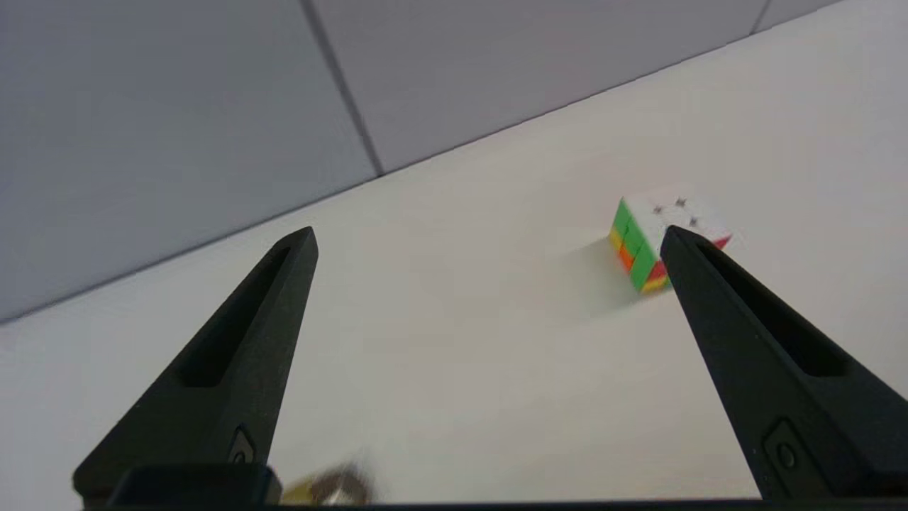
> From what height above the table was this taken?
It's 0.341 metres up.
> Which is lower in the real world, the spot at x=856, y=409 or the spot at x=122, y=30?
The spot at x=122, y=30 is lower.
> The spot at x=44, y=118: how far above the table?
It's 0.164 metres up.
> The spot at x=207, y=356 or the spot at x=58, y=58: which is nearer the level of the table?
It's the spot at x=58, y=58.
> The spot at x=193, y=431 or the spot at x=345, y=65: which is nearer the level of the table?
The spot at x=345, y=65 is lower.
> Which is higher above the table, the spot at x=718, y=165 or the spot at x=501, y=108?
The spot at x=501, y=108 is higher.
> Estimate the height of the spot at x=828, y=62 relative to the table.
Its height is 0.000 metres.
